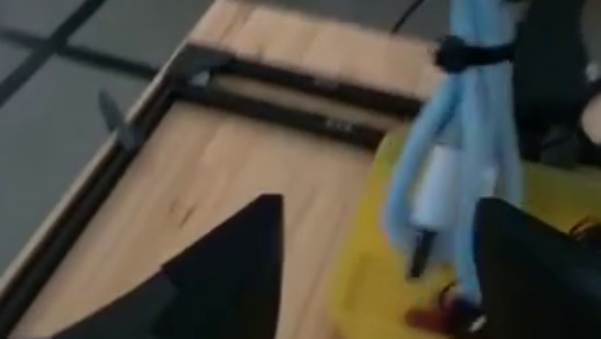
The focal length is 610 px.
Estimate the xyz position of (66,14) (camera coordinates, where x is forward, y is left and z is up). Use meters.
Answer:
(2.195, 0.842, 0.562)

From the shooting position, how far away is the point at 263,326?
88 millimetres

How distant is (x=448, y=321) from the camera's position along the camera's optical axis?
0.501m

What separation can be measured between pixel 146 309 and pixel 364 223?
1.680 ft

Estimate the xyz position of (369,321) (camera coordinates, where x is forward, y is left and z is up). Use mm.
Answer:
(466, -53, -114)

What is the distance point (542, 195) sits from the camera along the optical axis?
0.556 metres

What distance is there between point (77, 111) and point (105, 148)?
1361 millimetres

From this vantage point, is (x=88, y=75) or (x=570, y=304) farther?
(x=88, y=75)

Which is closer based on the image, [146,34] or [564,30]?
[564,30]

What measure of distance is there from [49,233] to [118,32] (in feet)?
5.554

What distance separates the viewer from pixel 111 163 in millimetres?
618

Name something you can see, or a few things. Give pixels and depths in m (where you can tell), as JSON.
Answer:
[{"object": "yellow tray", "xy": [377, 298], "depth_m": 0.528}, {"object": "pale cable", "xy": [470, 27]}]

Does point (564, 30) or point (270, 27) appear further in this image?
point (270, 27)

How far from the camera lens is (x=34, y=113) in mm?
1888

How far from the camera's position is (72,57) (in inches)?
80.56

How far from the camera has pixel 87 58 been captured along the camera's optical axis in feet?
6.684

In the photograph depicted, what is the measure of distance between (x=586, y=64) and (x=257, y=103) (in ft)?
1.098

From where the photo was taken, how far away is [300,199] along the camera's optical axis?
59.5 cm
